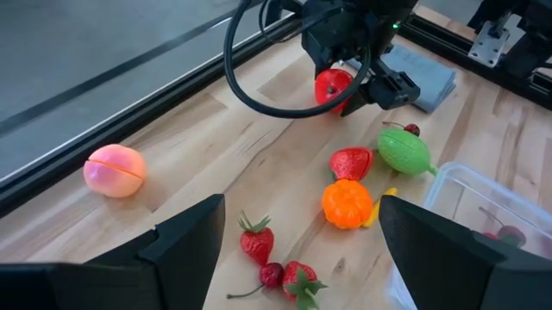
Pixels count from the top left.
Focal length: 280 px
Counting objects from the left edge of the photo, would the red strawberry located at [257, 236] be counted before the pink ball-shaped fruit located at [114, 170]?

no

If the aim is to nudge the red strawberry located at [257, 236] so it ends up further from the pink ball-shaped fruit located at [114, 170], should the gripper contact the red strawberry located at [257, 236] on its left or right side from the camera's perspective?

left

